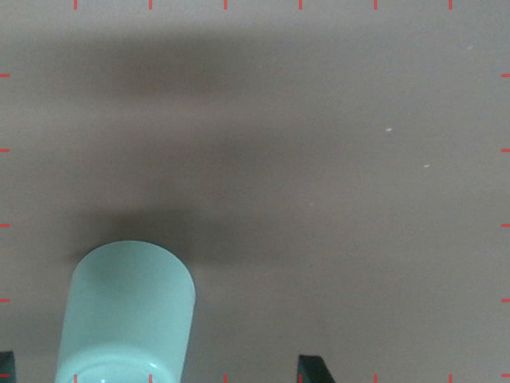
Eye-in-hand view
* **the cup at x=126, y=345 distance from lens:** 21 cm
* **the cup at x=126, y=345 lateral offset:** 2 cm left
